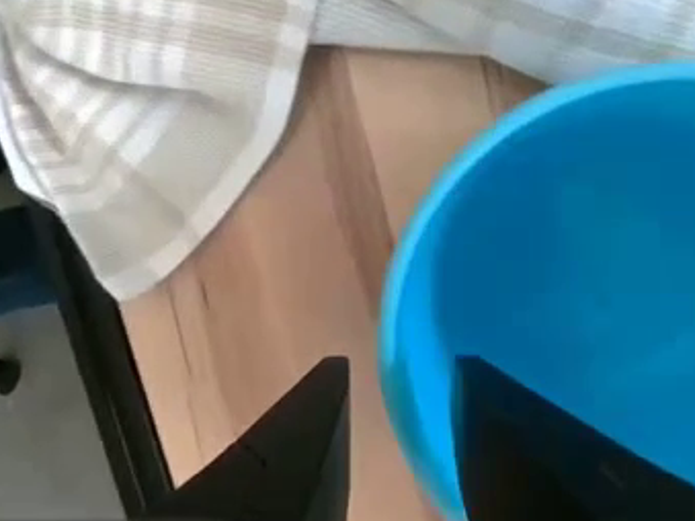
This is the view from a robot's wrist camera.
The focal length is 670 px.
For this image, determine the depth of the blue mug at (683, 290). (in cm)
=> 16.5
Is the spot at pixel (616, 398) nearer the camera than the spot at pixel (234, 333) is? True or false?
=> True.
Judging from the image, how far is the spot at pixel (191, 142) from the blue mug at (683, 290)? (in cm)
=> 14.1
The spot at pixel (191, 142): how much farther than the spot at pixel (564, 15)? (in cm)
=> 4.6
